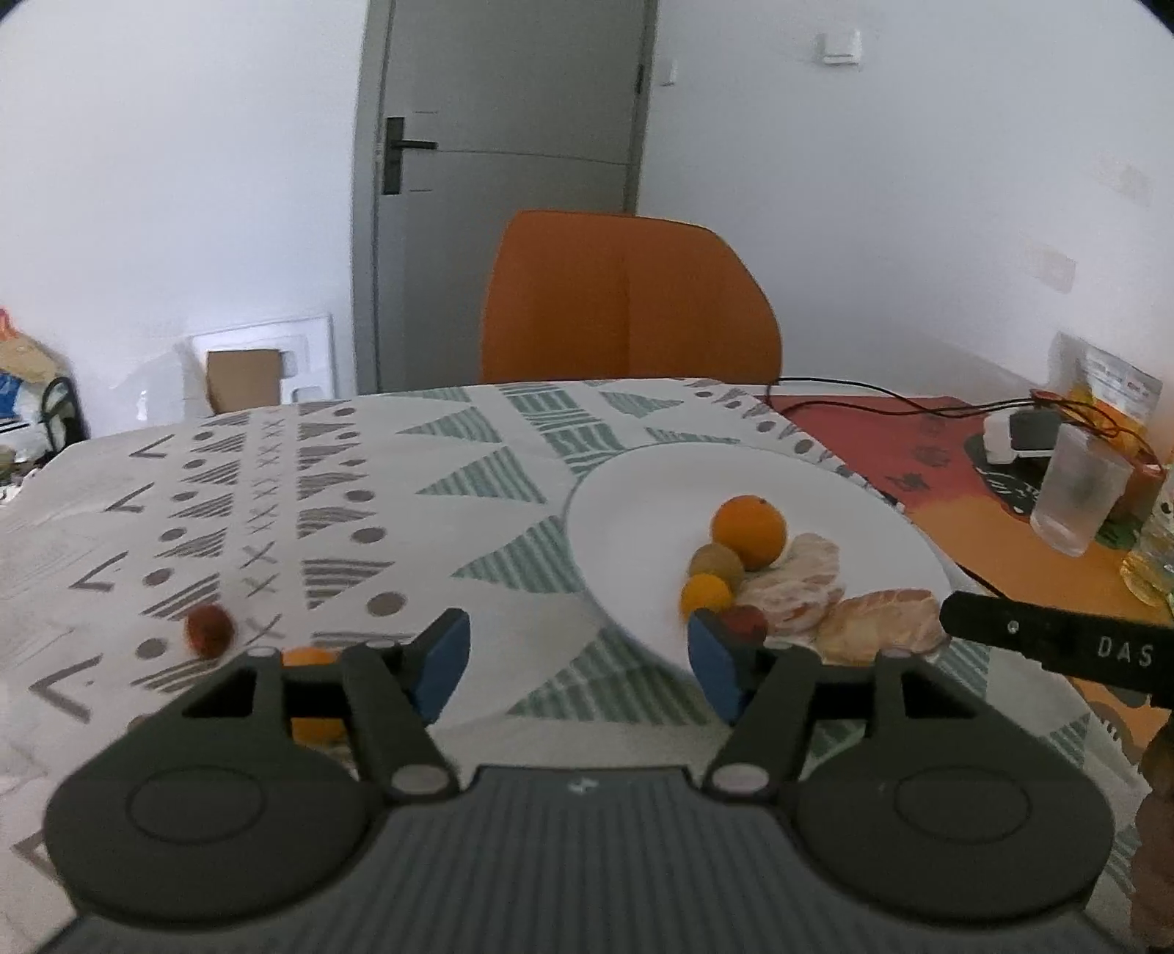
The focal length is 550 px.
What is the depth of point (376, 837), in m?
0.047
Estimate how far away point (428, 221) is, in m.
1.413
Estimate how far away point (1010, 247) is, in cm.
58.4
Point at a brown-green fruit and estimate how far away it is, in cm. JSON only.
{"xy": [715, 558], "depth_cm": 26.1}
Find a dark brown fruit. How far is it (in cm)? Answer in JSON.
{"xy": [210, 630], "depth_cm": 19.6}
